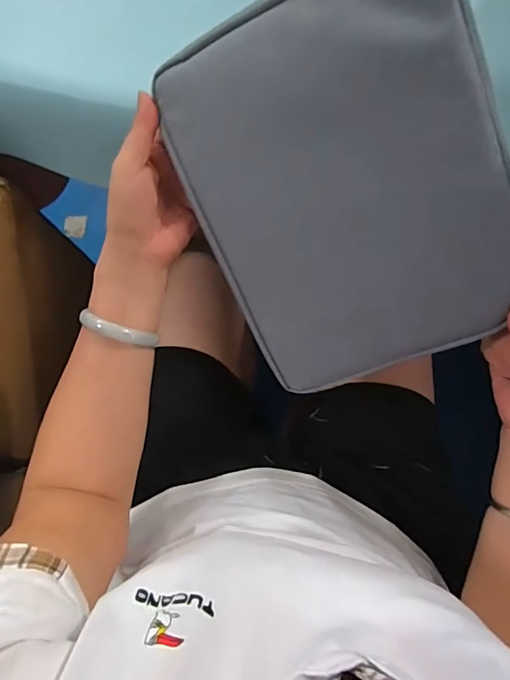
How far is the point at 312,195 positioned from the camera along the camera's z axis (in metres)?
0.34

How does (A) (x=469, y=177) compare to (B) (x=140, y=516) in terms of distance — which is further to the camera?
(B) (x=140, y=516)

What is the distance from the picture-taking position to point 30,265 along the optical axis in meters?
0.54

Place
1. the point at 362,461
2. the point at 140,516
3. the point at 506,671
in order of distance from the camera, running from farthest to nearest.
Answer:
the point at 362,461
the point at 140,516
the point at 506,671

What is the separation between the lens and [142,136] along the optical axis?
32.5 centimetres

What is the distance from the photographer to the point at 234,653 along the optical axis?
0.690ft

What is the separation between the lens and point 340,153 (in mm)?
320

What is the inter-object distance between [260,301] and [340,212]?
0.311ft

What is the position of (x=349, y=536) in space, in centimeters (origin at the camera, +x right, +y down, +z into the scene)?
(7.9, 16.3, 38.2)

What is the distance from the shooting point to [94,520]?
0.33 metres

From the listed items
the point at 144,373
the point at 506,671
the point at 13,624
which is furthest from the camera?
the point at 144,373

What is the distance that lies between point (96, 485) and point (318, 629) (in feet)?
0.61

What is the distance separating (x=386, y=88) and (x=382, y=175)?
0.06 m

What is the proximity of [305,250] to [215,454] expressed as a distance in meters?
0.25

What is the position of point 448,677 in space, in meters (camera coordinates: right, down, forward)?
(0.092, 0.160, 0.221)

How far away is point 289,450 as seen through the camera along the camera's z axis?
500mm

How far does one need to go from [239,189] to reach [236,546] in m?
0.25

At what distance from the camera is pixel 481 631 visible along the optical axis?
250 millimetres

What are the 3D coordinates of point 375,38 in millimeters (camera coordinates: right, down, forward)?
(77, -194, 279)

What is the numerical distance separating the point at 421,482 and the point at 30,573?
351 mm

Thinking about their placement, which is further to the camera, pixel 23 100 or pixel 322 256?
pixel 23 100

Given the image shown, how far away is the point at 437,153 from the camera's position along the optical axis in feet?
0.98

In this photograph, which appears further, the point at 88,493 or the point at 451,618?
the point at 88,493
